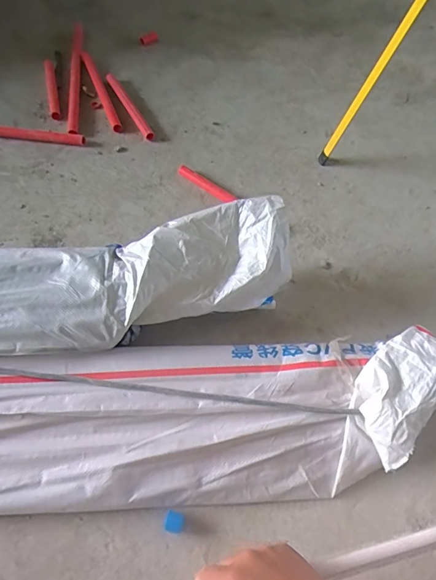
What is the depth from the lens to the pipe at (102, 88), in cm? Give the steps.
Edges: (83, 50), (119, 132)
Real size parallel to the image plane ≈ 20.0 cm
Apparent size = √((119 - 83)² + (132 - 50)²) = 90 px
Focal length ≈ 420 px
Depth = focal length × real size / apparent size = 420 × 20.0 / 90 = 93.3 cm
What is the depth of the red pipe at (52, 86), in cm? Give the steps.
Edges: (48, 59), (55, 119)
Real size parallel to the image plane ≈ 13.5 cm
Apparent size = √((55 - 48)² + (119 - 59)²) = 60 px
Depth = focal length × real size / apparent size = 420 × 13.5 / 60 = 94.5 cm
